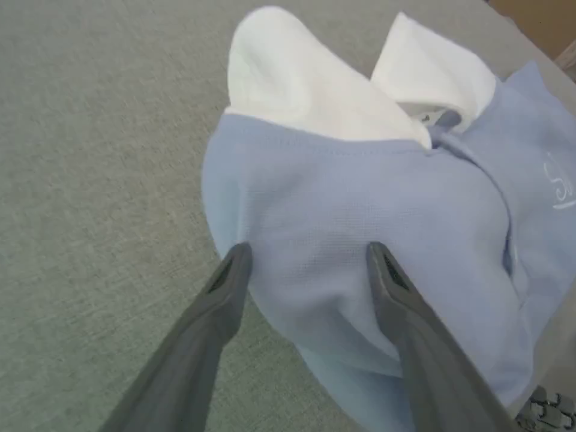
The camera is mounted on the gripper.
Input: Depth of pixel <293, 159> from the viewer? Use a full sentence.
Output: The camera is separated from pixel <293, 159> by 119 millimetres.
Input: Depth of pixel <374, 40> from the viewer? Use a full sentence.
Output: The camera is separated from pixel <374, 40> by 260 millimetres.
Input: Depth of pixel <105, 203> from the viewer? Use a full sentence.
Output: The camera is separated from pixel <105, 203> by 145 millimetres.
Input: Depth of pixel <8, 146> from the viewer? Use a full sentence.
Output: The camera is separated from pixel <8, 146> by 150 millimetres.
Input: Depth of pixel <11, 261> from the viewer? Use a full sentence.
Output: The camera is separated from pixel <11, 261> by 128 millimetres.
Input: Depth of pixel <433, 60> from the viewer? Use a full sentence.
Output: The camera is separated from pixel <433, 60> by 164 millimetres.
